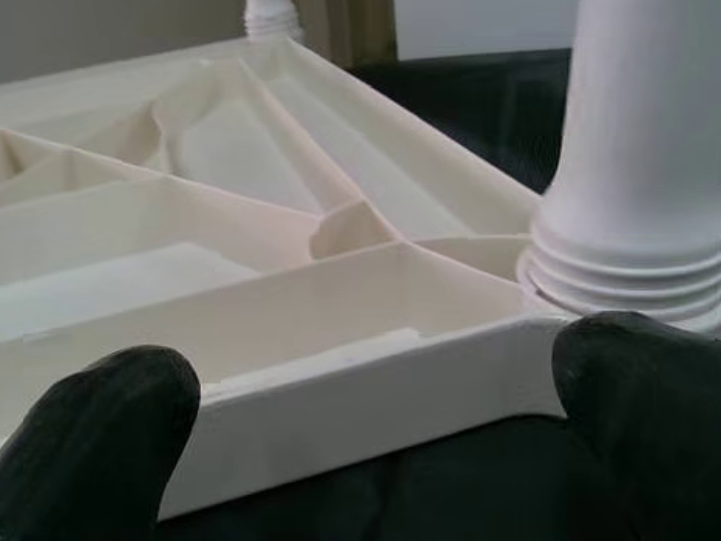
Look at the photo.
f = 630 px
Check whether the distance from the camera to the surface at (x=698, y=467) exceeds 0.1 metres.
nope

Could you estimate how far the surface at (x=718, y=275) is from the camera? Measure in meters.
0.161

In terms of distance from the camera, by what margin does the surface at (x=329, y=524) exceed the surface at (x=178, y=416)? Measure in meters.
0.072

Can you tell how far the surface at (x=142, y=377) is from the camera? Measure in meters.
0.080

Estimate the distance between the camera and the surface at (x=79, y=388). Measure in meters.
0.072

